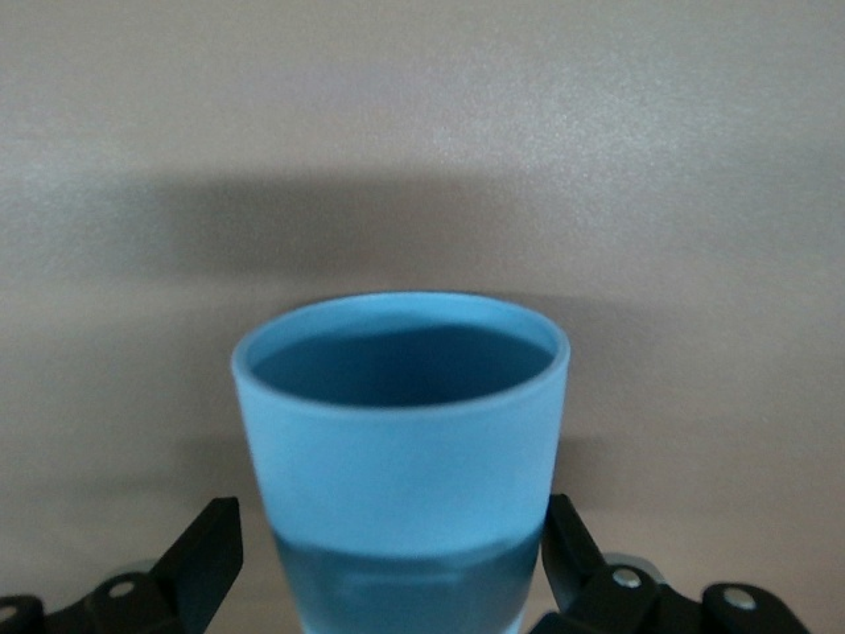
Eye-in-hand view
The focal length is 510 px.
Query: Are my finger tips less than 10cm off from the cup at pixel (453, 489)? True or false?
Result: true
